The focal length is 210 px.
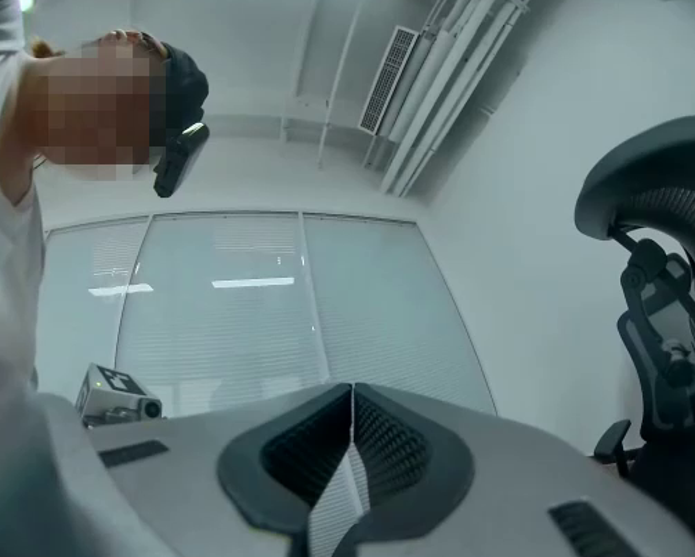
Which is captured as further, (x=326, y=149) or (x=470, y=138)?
(x=326, y=149)

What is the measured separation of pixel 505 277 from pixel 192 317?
1.99m

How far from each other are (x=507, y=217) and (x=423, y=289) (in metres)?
0.84

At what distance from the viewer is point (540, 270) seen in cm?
103.4

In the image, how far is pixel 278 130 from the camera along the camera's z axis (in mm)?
2014

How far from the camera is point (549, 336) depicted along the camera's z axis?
943 mm

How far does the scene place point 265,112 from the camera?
64.91 inches

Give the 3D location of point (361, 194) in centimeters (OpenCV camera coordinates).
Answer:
(12.7, -80.9, 192.4)

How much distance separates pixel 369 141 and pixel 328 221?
4.736 feet

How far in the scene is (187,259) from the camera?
112.3cm

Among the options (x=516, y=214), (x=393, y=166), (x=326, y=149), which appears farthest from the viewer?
(x=326, y=149)

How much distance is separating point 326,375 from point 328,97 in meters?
2.43

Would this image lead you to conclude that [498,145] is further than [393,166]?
No

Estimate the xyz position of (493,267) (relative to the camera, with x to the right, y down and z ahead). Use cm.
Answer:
(110.0, -9.1, 136.7)

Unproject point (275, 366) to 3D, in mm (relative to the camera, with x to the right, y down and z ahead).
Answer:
(-359, 435, 962)

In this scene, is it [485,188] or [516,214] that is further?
[485,188]

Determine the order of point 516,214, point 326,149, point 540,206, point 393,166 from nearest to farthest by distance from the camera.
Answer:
point 540,206 → point 516,214 → point 393,166 → point 326,149

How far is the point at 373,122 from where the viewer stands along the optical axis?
5.008ft

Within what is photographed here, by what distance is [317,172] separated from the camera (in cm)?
193.5

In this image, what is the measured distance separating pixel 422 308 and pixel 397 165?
134.3 cm

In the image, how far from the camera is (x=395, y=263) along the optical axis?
156.6 cm

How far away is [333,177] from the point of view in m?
1.95

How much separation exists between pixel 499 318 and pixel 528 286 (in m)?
0.31
